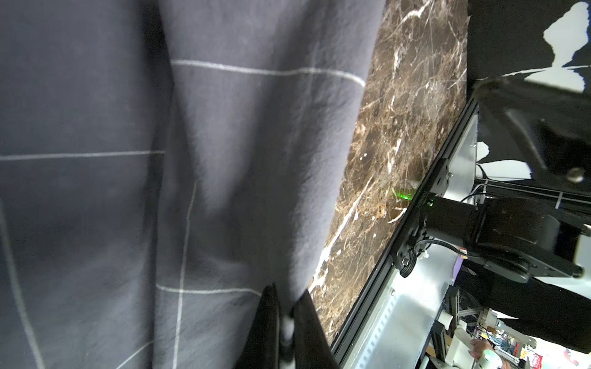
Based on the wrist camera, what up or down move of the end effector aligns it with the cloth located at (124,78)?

8.5 centimetres up.

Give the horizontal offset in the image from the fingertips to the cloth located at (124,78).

6.6 centimetres to the left.

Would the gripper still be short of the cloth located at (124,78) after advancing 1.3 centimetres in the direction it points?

Yep.

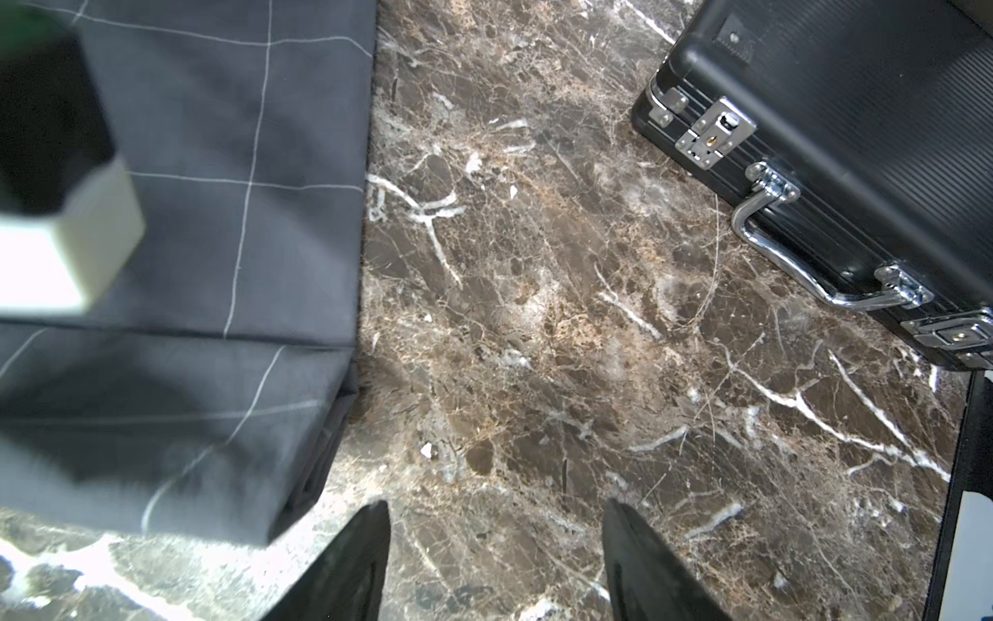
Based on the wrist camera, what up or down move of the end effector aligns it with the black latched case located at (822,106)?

10.0 centimetres up.

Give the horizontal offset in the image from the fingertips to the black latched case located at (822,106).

19.4 centimetres to the right.

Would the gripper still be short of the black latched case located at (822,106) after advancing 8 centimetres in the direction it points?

Yep.

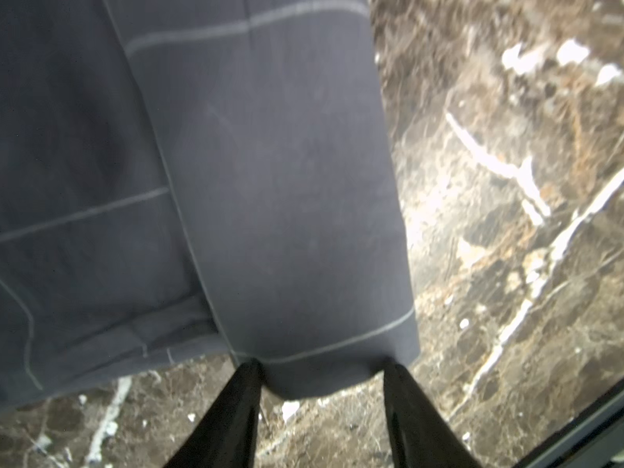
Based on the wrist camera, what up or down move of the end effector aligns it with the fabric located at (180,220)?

4.7 centimetres up.

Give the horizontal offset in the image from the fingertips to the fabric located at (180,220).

5.4 centimetres to the left.

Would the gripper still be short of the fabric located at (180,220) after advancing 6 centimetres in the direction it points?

Nope.

